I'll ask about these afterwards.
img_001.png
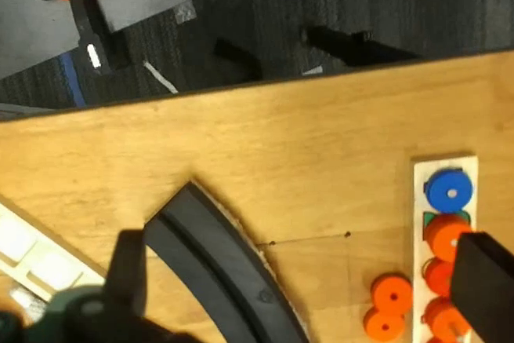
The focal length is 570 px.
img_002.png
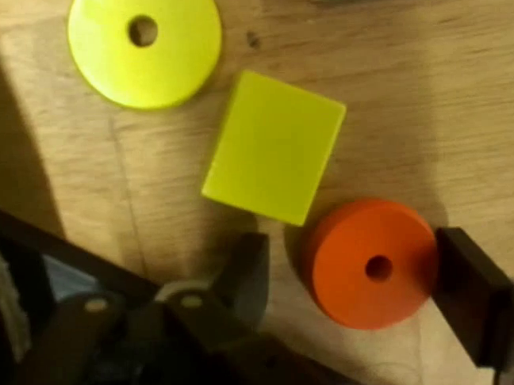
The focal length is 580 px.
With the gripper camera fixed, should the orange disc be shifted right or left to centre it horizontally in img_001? left
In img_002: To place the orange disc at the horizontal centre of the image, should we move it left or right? left
